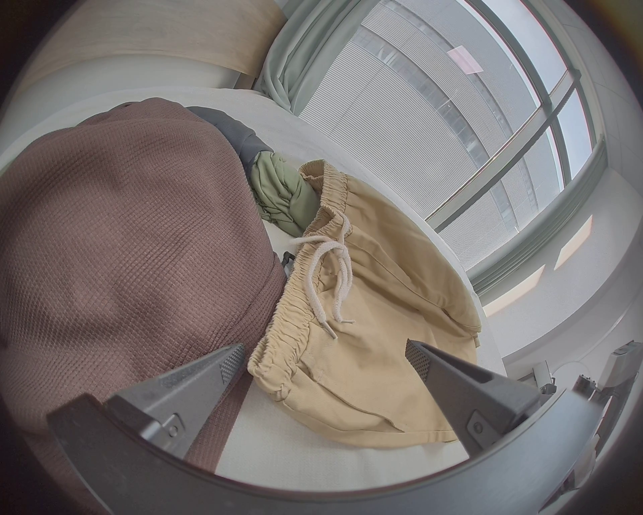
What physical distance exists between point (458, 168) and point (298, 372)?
1.584 m

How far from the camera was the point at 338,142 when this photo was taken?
101.6cm

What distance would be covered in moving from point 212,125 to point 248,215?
0.120m

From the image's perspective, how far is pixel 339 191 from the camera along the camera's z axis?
187 mm

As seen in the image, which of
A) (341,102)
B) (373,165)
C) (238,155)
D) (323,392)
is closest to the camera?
(323,392)

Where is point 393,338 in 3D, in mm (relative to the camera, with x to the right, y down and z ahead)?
(89, 99, 192)

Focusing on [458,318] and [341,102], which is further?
[341,102]

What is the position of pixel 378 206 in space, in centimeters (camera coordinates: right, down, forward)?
(6.7, -5.9, 19.3)

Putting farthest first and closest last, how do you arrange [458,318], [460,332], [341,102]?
1. [341,102]
2. [460,332]
3. [458,318]

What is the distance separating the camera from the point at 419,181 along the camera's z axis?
3.720ft

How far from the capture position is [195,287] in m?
0.084

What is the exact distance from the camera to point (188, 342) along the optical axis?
0.221ft

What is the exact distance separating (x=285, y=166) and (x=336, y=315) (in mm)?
185

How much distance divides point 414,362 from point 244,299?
0.107 m

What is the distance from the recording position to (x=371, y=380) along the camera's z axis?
139 mm

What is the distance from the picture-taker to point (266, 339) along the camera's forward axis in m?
0.094

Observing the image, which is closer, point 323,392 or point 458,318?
point 323,392

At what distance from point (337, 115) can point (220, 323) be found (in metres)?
1.237

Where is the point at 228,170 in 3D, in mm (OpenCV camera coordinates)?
(-83, -78, 135)

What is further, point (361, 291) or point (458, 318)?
point (458, 318)

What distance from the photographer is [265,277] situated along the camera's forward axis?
12.3cm

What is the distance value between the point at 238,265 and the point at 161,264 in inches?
1.91

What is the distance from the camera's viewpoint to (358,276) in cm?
20.6
